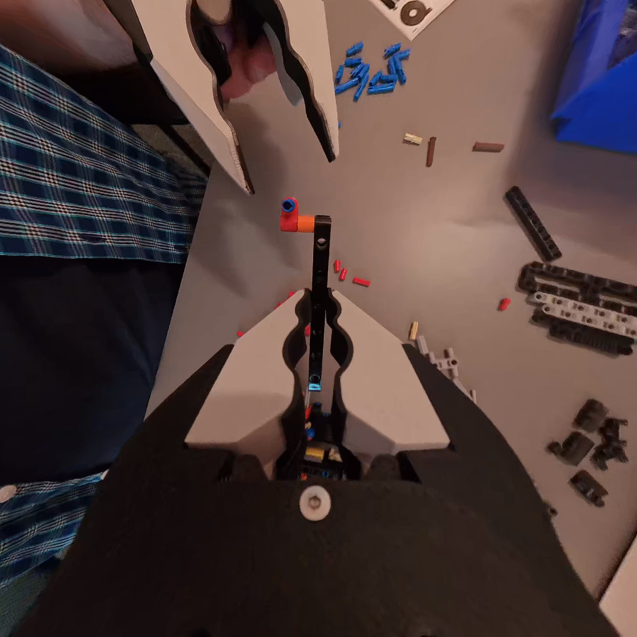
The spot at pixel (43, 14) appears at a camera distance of 0.20 meters.
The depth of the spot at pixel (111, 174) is 0.21 meters.
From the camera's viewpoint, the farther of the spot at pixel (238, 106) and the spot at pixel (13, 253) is the spot at pixel (238, 106).
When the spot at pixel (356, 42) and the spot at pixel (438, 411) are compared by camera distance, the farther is the spot at pixel (356, 42).
